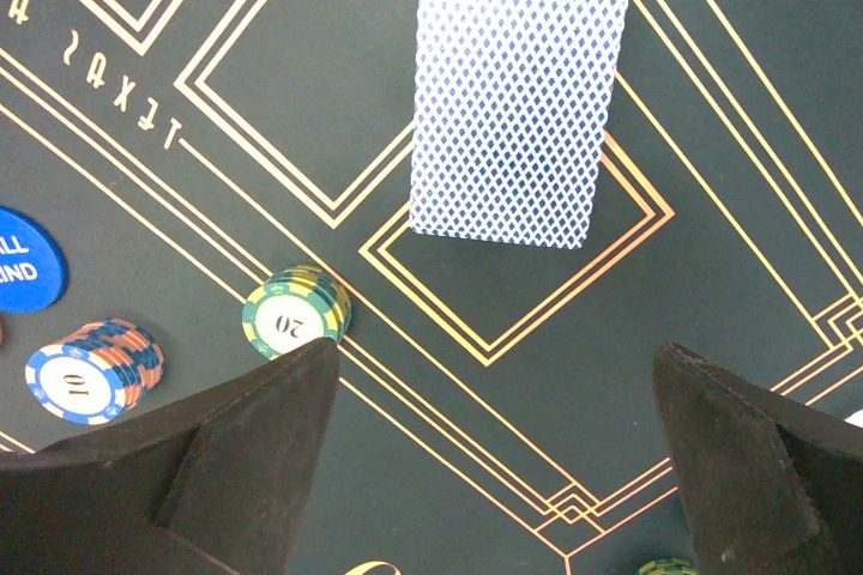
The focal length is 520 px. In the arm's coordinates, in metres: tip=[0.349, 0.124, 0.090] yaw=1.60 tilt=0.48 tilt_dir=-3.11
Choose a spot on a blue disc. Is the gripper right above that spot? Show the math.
Blue disc: at (32, 266)
Going straight down, the gripper lands at: (497, 258)
Offset right in the picture ≈ -0.197 m
Offset up in the picture ≈ -0.001 m
Picture right, in the arm's axes = (cos(yaw), sin(yaw)) = (cos(1.60), sin(1.60)) = (-0.029, 1.000)
Picture up, in the arm's axes = (-sin(yaw), cos(yaw)) = (-1.000, -0.029)
Move = offset right × picture right + offset up × picture up = -0.197 × (-0.029, 1.000) + (-0.001) × (-1.000, -0.029) = (0.007, -0.197) m
Target = tip + move = (0.349, 0.124) + (0.007, -0.197) = (0.356, -0.073) m
Distance to move = √(0.007² + (-0.197)²) = 0.197 m
Lined up (within 0.02 m)? 0.197 ≥ 0.02, so no
